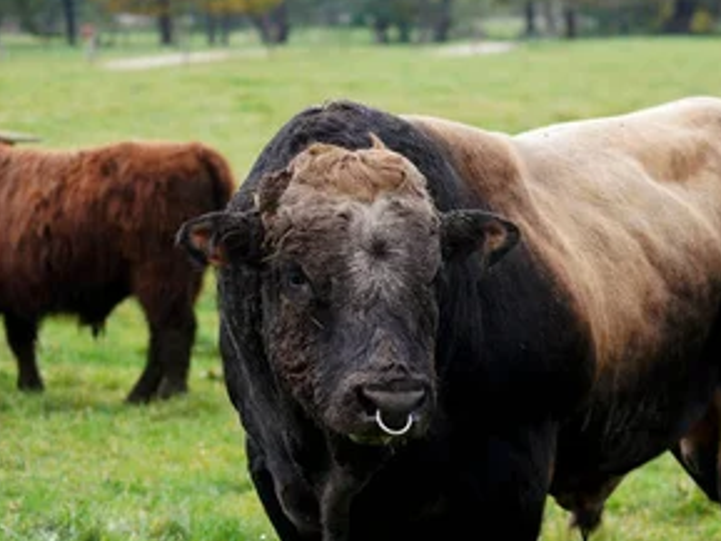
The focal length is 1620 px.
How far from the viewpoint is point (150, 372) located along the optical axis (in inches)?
462

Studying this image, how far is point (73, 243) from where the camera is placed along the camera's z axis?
38.3ft

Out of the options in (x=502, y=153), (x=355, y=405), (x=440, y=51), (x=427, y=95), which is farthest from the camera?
(x=440, y=51)

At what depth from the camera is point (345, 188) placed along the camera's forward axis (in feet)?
15.8

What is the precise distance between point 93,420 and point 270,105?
17.8m

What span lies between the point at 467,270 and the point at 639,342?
0.99 m

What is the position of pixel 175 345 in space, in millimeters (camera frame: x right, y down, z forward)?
(-1342, 546, 11803)

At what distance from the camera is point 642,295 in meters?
5.84

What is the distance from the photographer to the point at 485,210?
207 inches

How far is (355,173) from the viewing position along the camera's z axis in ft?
16.0

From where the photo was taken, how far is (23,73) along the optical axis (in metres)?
35.9

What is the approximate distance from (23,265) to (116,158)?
103 cm

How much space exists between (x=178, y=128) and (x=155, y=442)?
596 inches

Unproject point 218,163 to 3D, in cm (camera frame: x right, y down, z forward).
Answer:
(-105, -79, 1206)

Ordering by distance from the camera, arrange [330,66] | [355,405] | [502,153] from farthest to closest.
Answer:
[330,66] > [502,153] > [355,405]

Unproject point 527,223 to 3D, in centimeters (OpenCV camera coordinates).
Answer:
(58, -16, 558)

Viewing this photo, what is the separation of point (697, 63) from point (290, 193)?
129 ft

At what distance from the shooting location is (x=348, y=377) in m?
4.51

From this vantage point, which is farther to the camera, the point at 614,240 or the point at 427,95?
the point at 427,95

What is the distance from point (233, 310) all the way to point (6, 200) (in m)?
7.17

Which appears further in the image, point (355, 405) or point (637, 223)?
point (637, 223)

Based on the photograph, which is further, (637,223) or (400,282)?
(637,223)

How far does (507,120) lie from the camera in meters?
26.6
